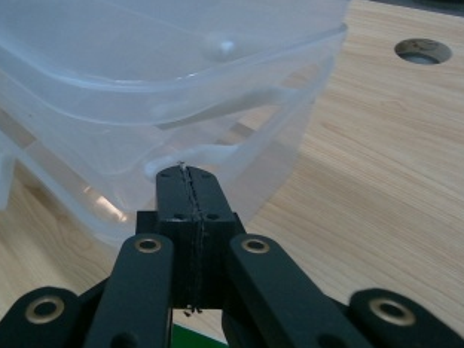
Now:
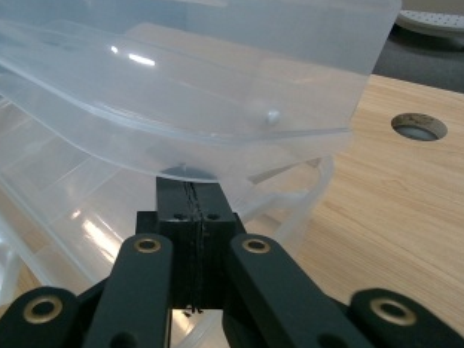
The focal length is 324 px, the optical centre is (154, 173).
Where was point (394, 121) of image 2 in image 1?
[398, 47]
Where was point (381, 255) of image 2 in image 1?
[375, 168]
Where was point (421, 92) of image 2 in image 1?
[428, 18]
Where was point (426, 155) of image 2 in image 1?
[427, 77]
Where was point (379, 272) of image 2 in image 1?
[373, 184]
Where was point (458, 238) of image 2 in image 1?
[453, 152]
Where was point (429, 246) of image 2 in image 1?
[423, 159]
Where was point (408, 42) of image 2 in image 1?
out of view
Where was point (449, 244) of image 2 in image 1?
[444, 157]
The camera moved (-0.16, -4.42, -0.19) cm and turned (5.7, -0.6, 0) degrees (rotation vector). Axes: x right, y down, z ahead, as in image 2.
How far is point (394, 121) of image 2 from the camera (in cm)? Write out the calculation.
Match in image 1: (398, 47)
Lens distortion: small
Without the rotation = (398, 47) rotated by (-5.7, 0.6, 0) degrees = (395, 82)
Parallax in y = 82 - 121 = -39 px
Pixels from centre = 82 - 173 = -91 px
Depth = (focal length * move down - pixels from centre * move ahead) / parallax = (324 * (-4.42) - (-91) * (-0.19)) / (-39) = (-1432.08 - 17.29) / (-39) = -1449.37 / (-39) = 37.2 cm
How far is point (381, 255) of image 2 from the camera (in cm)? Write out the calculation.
Match in image 1: (375, 168)
Lens distortion: small
Without the rotation = (375, 168) rotated by (-5.7, 0.6, 0) degrees = (381, 200)
Parallax in y = 200 - 255 = -55 px
Pixels from centre = 200 - 173 = 27 px
Depth = (focal length * move down - pixels from centre * move ahead) / parallax = (324 * (-4.42) - 27 * (-0.19)) / (-55) = (-1432.08 - (-5.13)) / (-55) = -1426.95 / (-55) = 25.9 cm
